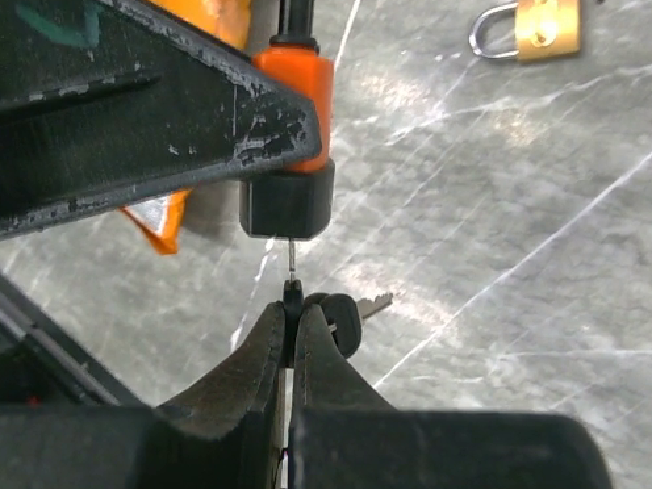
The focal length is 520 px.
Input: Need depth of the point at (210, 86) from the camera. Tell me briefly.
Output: The camera sees the point at (210, 86) at a depth of 4.1 inches.
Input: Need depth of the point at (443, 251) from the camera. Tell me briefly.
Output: The camera sees the point at (443, 251) at a depth of 12.8 inches.
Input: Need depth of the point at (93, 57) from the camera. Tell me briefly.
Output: The camera sees the point at (93, 57) at a depth of 4.0 inches.
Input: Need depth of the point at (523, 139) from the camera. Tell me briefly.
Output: The camera sees the point at (523, 139) at a depth of 11.8 inches.
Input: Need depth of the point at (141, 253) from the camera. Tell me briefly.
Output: The camera sees the point at (141, 253) at a depth of 18.3 inches.
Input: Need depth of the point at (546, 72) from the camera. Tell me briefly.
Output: The camera sees the point at (546, 72) at a depth of 11.5 inches.
